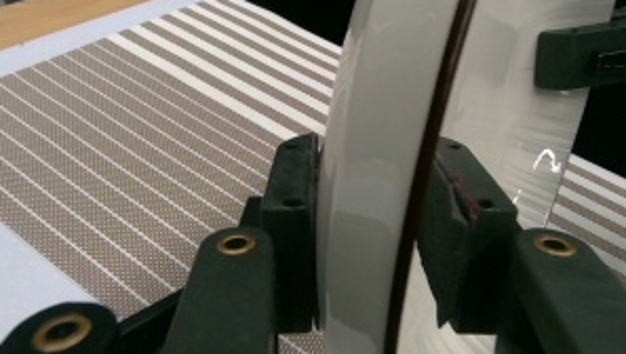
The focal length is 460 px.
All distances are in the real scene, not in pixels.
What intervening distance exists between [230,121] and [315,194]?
0.238 meters

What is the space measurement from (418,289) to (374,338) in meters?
0.079

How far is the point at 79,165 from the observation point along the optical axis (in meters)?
0.266

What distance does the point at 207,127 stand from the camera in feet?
1.000

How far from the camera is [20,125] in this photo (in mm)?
279

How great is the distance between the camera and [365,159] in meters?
0.064

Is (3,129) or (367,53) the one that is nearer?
(367,53)

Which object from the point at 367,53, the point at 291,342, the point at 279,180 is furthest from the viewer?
the point at 291,342

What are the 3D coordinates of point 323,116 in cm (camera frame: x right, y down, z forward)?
(0.8, -4.4, 33.4)

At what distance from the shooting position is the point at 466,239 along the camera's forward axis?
7.4 cm

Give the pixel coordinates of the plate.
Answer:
(464, 57)

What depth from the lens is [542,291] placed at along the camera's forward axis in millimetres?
62

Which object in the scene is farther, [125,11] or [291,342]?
[125,11]

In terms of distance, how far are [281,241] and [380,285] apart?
0.020 meters

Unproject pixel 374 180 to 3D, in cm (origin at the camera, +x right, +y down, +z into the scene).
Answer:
(0.9, 0.0, 6.4)

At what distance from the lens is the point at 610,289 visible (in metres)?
0.062

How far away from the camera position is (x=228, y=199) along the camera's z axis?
10.53 inches

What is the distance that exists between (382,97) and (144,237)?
0.209 meters
